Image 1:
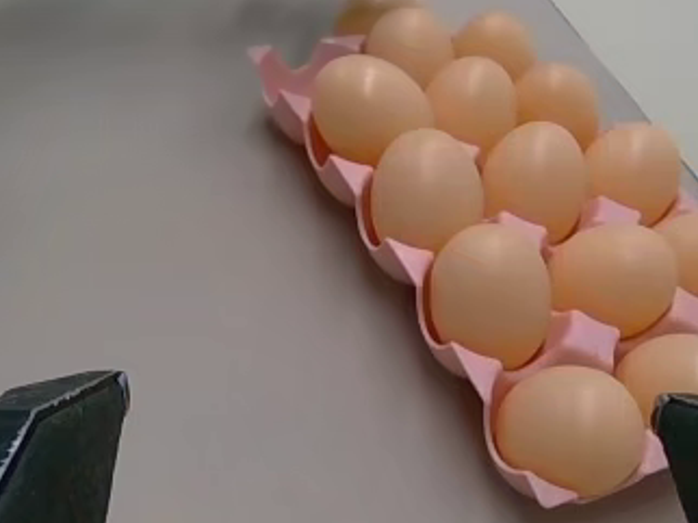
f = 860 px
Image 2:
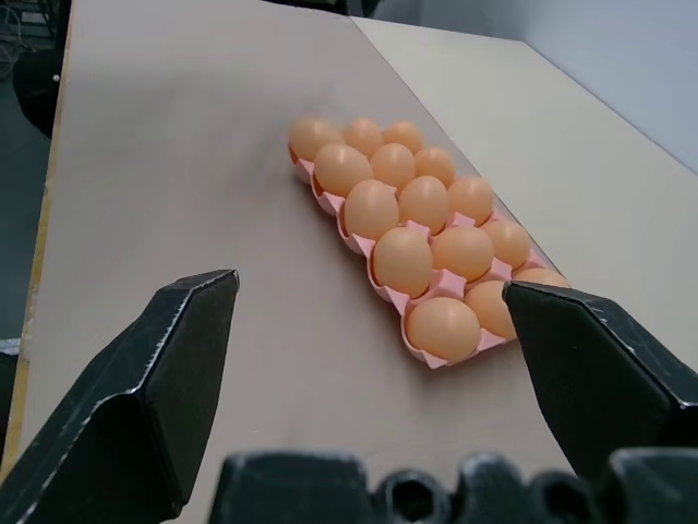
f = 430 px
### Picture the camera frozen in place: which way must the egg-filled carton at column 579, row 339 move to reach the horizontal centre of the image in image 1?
left

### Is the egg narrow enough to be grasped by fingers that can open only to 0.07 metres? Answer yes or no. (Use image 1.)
yes

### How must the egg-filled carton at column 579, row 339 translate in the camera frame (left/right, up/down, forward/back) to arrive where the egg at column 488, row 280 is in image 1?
left by 0.030 metres, up by 0.018 metres, back by 0.005 metres

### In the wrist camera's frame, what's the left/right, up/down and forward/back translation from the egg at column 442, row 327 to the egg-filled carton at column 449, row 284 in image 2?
right by 0.012 metres, up by 0.022 metres, forward by 0.034 metres

